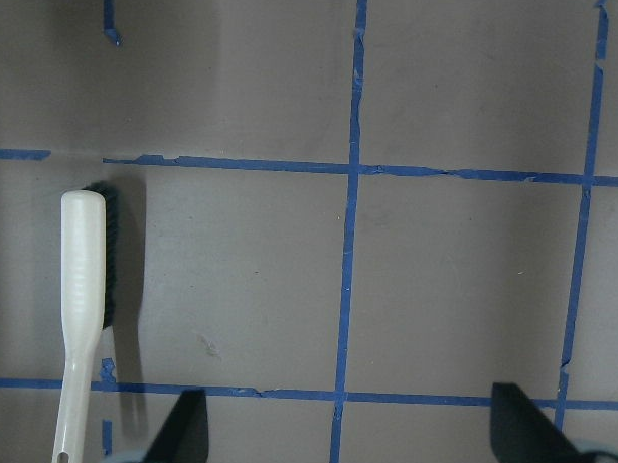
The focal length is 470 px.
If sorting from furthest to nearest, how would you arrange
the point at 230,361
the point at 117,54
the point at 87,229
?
the point at 230,361
the point at 117,54
the point at 87,229

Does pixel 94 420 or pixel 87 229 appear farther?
pixel 94 420

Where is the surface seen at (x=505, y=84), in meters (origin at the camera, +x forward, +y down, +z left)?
(0.459, -0.145, -0.194)

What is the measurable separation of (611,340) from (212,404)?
1.408ft

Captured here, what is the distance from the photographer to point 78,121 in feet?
1.51

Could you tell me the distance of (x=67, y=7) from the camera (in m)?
0.45

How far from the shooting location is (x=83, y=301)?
42.6 centimetres

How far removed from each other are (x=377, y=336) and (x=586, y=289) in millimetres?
223

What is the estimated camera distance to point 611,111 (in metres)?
0.46

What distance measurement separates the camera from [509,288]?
0.49m

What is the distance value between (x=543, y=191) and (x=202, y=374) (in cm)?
39.9

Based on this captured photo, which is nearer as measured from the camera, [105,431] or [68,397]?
[68,397]

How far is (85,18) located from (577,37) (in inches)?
18.82

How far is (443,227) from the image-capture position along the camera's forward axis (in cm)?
47.8

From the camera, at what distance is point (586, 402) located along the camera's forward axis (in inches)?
19.84

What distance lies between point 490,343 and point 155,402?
36.0 centimetres

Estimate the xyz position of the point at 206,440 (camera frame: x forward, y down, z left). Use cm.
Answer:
(14.7, 6.5, 3.2)

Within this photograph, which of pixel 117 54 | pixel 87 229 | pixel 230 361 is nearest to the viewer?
pixel 87 229

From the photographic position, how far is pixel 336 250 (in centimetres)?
47.9

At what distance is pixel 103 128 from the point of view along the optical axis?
1.514ft

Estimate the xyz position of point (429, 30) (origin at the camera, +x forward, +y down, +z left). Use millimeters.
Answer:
(452, -195, -117)

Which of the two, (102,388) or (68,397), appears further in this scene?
(102,388)

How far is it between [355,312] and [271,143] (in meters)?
0.19
